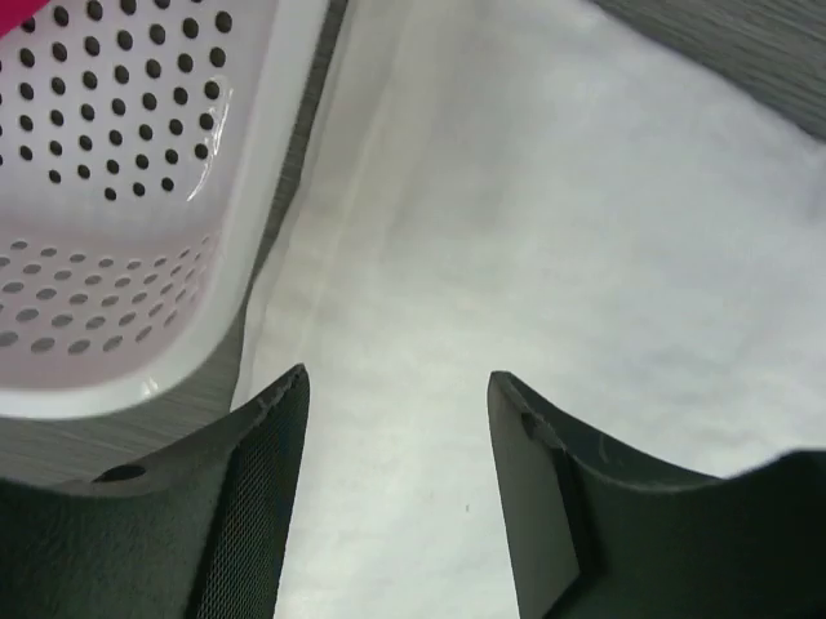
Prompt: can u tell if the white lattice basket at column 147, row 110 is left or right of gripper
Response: Left

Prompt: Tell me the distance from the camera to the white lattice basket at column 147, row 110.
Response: 19.4 cm

